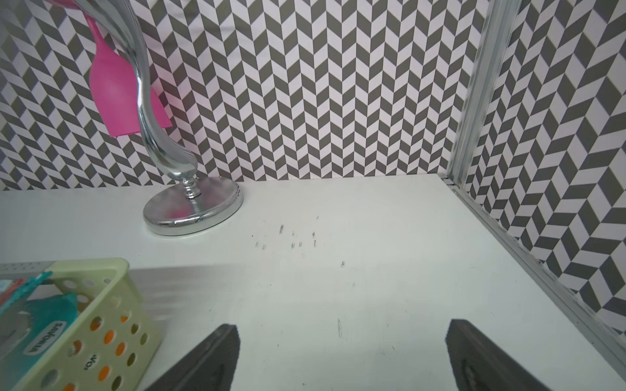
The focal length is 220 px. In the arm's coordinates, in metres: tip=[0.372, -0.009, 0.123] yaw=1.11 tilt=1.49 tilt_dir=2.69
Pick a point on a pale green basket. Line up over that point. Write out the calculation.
Pale green basket: at (70, 368)
Going straight down, the gripper lands: below the picture
Error right in the picture ≈ -0.160 m
Error up in the picture ≈ 0.007 m
Picture right, in the arm's axes = (cos(yaw), sin(yaw)) = (cos(1.11), sin(1.11)) = (0.445, 0.896)
Picture up, in the arm's axes = (-sin(yaw), cos(yaw)) = (-0.896, 0.445)
Move = error right × picture right + error up × picture up = -0.160 × (0.445, 0.896) + 0.007 × (-0.896, 0.445) = (-0.077, -0.140) m
Target = tip + move = (0.372, -0.009) + (-0.077, -0.140) = (0.295, -0.149) m
Length of the move = √((-0.077)² + (-0.140)²) = 0.160 m
Already lined up (within 0.02 m)? 0.160 ≥ 0.02, so no
